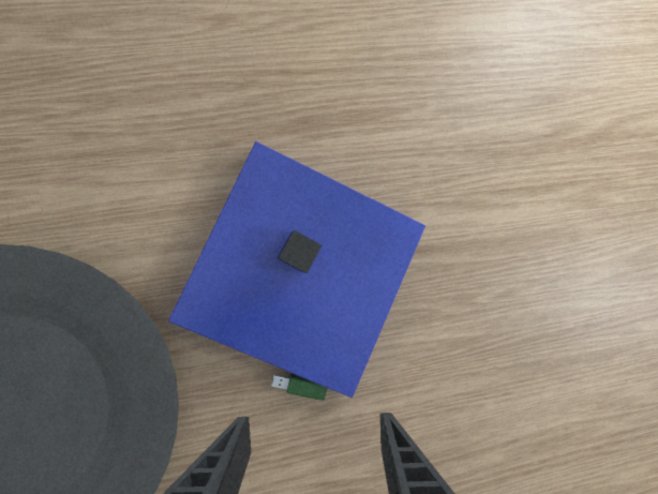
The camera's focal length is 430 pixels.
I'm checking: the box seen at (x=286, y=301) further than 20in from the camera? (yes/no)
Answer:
No.
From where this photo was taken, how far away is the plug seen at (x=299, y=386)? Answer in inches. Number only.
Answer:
12.6
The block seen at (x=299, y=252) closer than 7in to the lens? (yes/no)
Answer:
No.
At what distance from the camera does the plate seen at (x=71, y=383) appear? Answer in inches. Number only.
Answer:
11.8
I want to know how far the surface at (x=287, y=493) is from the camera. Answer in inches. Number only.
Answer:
13.0
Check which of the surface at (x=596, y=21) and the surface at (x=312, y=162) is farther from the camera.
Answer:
surface at (x=596, y=21)
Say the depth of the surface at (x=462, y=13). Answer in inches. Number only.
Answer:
14.6
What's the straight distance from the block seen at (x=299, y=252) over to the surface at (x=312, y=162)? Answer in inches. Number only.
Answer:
3.4
